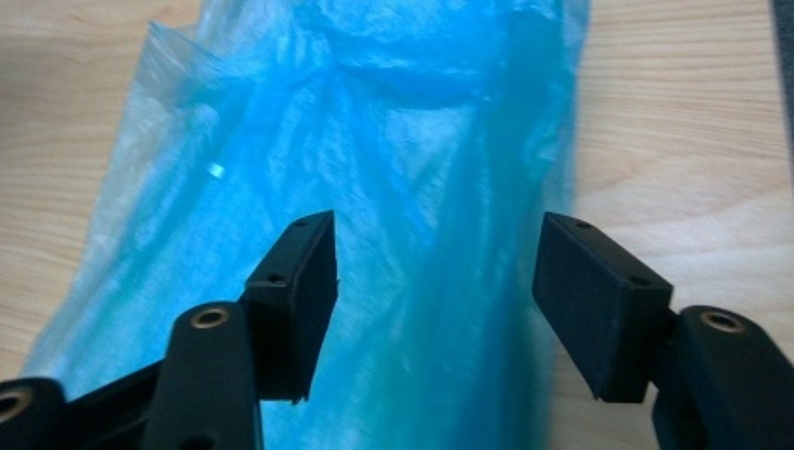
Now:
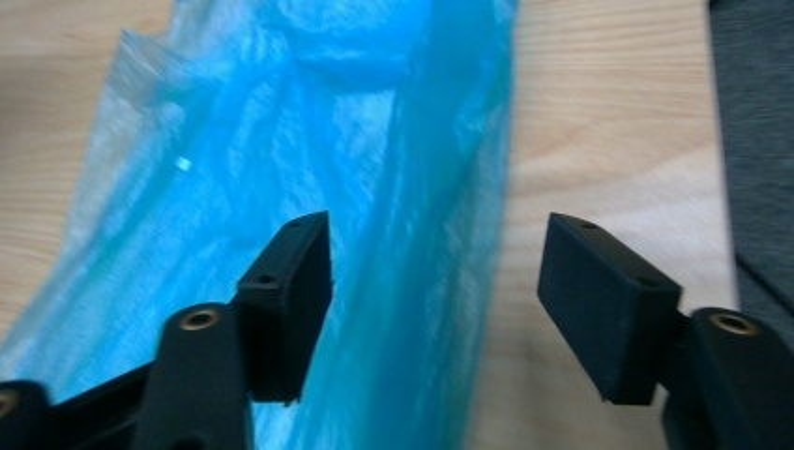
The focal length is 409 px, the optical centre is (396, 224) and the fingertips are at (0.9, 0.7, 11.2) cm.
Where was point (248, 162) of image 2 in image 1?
[290, 174]
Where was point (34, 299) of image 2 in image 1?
[57, 309]
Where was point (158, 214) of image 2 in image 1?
[191, 225]
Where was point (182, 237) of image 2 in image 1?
[220, 252]
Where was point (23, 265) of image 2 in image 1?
[37, 268]
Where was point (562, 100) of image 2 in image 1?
[627, 130]
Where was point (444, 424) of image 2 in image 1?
out of view
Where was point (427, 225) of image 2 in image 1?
[495, 254]
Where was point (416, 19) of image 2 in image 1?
[473, 30]
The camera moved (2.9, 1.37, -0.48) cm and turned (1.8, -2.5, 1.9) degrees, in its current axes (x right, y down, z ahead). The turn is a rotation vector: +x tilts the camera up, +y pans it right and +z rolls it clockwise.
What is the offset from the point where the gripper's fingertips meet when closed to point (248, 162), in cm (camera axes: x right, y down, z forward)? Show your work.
In image 1: (290, 174)
Lens distortion: small
With the camera's turn undone = (290, 174) rotated by (-1.8, 2.5, -1.9) degrees = (308, 191)
Shift in x = 308 - 248 = 60 px
Pixels from centre = 308 - 396 = -88 px
Depth = (focal length * move right - pixels from centre * move ahead) / shift = (409 * 2.9 - (-88) * (-0.48)) / 60 = (1186.1 - 42.24) / 60 = 1143.86 / 60 = 19.1 cm
Right of the camera = (x - centre x) * depth / focal length = (248 - 396) * 19.1 / 409 = -6.9 cm
Down from the camera = (y - centre y) * depth / focal length = (162 - 224) * 19.1 / 409 = -2.9 cm
From the fingertips = (right, down, depth) - fingertips = (-6.9, -2.9, 19.1) - (0.9, 0.7, 11.2) = (-7.8, -3.6, 7.9) cm
Between the fingers? no
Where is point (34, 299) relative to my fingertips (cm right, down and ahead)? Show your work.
In image 1: (57, 309)
Lens distortion: small
With the camera's turn undone = (57, 309) rotated by (-1.8, 2.5, -1.9) degrees = (87, 330)
Shift in x = 87 - 34 = 53 px
Pixels from centre = 87 - 396 = -309 px
Depth = (focal length * move right - pixels from centre * move ahead) / shift = (409 * 2.9 - (-309) * (-0.48)) / 53 = (1186.1 - 148.32) / 53 = 1037.78 / 53 = 19.6 cm
Right of the camera ≈ -17.5 cm
Down from the camera ≈ 3.6 cm
From the fingertips = (right, down, depth) - fingertips = (-17.5, 3.6, 19.6) - (0.9, 0.7, 11.2) = (-18.4, 2.9, 8.4) cm
Between the fingers? no
